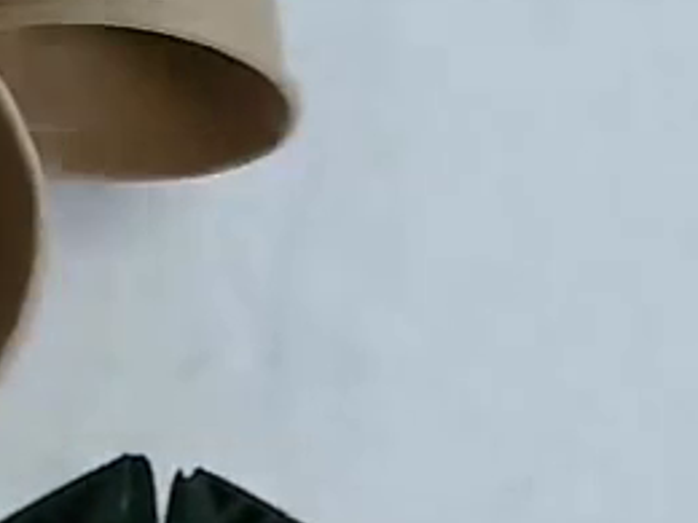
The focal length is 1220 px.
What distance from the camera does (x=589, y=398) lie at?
332 mm

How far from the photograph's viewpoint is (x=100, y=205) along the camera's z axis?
268 mm

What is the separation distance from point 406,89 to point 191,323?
0.082 m

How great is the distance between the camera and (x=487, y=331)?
1.043ft

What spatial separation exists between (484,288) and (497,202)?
2.2cm

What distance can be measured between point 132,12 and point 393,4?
0.425ft

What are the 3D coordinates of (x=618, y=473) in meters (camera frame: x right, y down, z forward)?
(0.070, 0.056, 0.335)

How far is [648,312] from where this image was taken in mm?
343

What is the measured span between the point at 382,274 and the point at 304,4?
0.068 meters

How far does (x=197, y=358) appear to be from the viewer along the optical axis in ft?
0.914

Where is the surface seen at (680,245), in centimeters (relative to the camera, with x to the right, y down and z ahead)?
(8.9, -0.4, 35.0)

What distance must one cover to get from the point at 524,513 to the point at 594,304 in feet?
0.192

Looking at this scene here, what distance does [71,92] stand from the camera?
0.243 meters

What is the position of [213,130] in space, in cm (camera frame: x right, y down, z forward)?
(-2.7, -2.6, 24.1)

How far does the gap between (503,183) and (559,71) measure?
0.116ft

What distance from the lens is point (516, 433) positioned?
32.0cm

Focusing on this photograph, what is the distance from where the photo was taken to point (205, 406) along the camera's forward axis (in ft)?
0.915

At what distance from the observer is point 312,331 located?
294mm
